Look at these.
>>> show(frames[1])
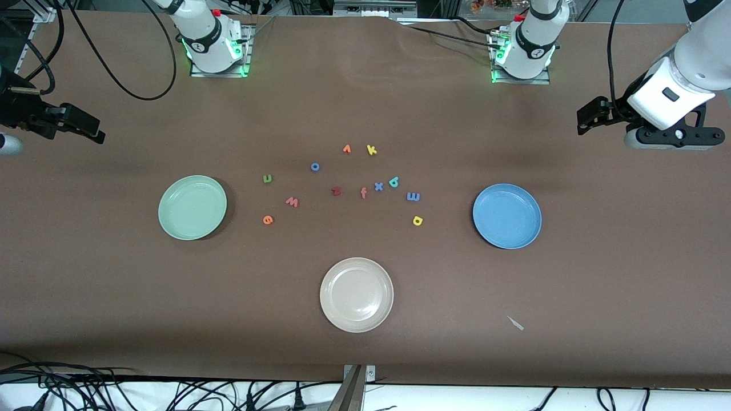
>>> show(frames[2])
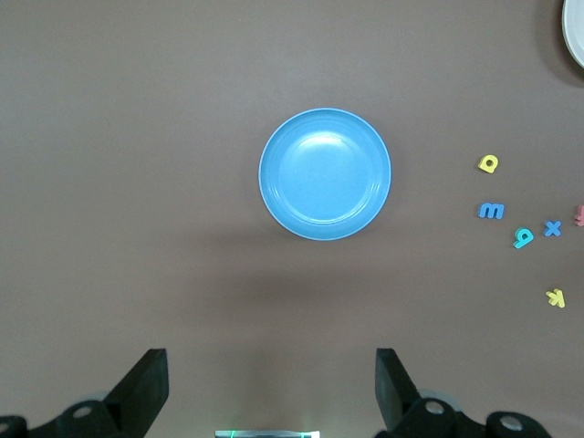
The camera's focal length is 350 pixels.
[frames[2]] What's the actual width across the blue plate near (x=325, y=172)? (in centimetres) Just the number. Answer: 20.0
